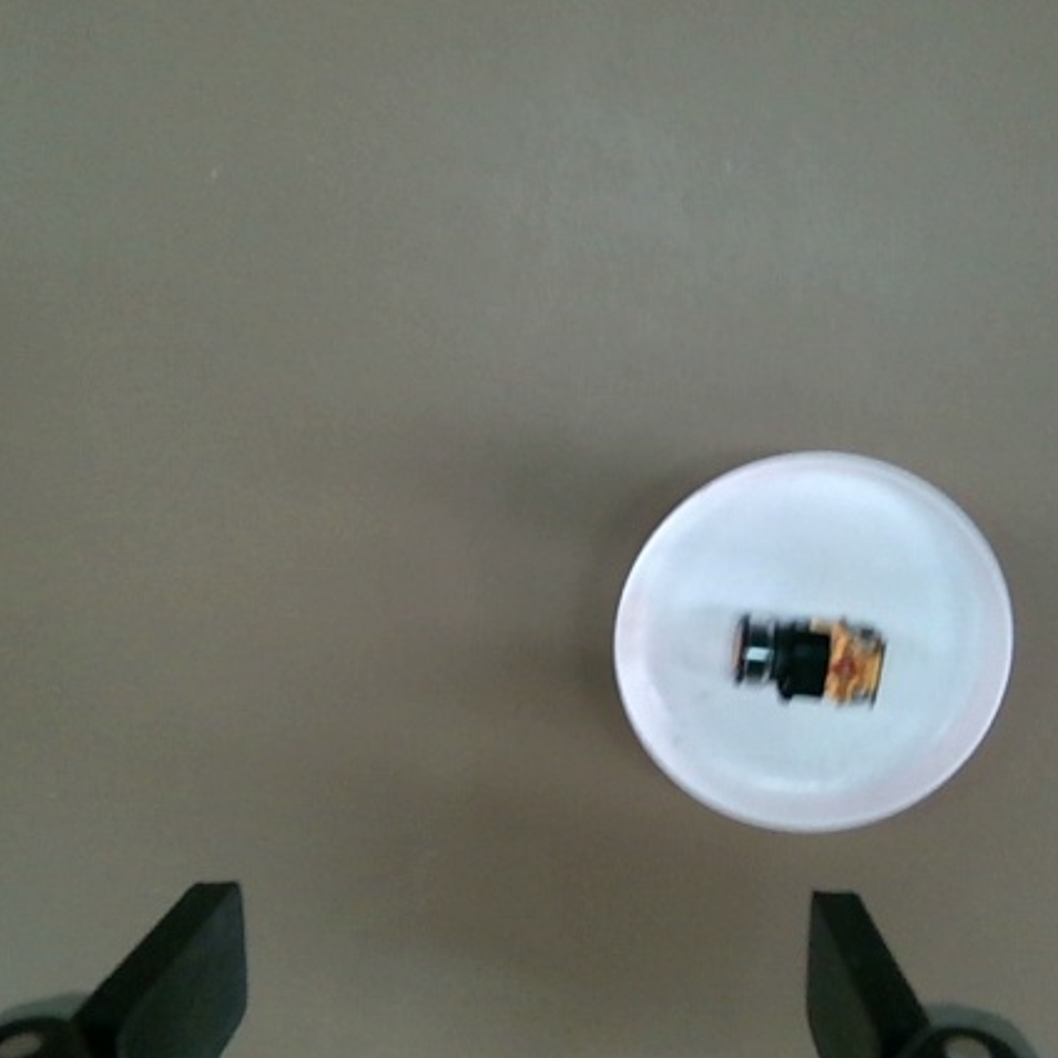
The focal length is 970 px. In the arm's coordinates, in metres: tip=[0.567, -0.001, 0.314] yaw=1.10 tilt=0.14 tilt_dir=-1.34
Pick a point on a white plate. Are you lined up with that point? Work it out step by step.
White plate: at (805, 533)
Where the gripper would land: (638, 560)
Gap right in the picture ~ 0.077 m
Gap up in the picture ~ 0.011 m
Picture right, in the arm's axes = (cos(yaw), sin(yaw)) = (cos(1.10), sin(1.10)) = (0.454, 0.891)
Picture up, in the arm's axes = (-sin(yaw), cos(yaw)) = (-0.891, 0.454)
Move = gap right * picture right + gap up * picture up = 0.077 * (0.454, 0.891) + 0.011 * (-0.891, 0.454) = (0.025, 0.074) m
New position = tip + move = (0.567, -0.001) + (0.025, 0.074) = (0.592, 0.073) m
Length of the move = sqrt(0.025**2 + 0.074**2) = 0.078 m
Lined up (within 0.02 m)? 0.078 >= 0.02, so no
